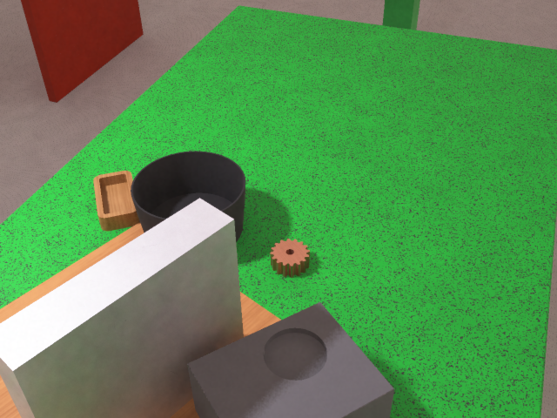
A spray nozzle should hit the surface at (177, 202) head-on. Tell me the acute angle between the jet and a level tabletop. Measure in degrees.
90
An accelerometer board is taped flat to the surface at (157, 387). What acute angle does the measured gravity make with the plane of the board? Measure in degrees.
0
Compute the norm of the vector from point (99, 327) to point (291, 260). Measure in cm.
27.7
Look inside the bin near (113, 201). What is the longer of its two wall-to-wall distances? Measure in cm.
7.2
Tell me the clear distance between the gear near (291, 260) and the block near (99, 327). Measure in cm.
9.8
